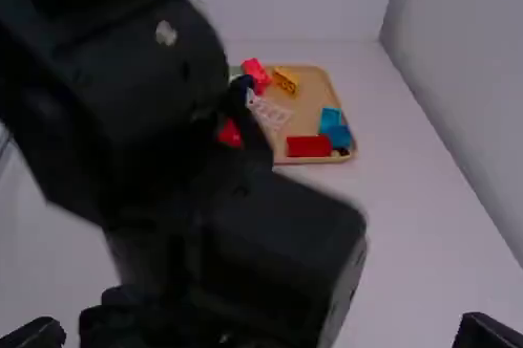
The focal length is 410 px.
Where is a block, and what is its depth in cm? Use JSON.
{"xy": [297, 146], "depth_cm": 60.8}
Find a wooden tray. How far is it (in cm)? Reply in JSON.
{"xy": [316, 93], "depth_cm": 73.7}
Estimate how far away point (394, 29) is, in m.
0.868
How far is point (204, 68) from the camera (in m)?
0.153
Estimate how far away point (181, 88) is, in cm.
14.5
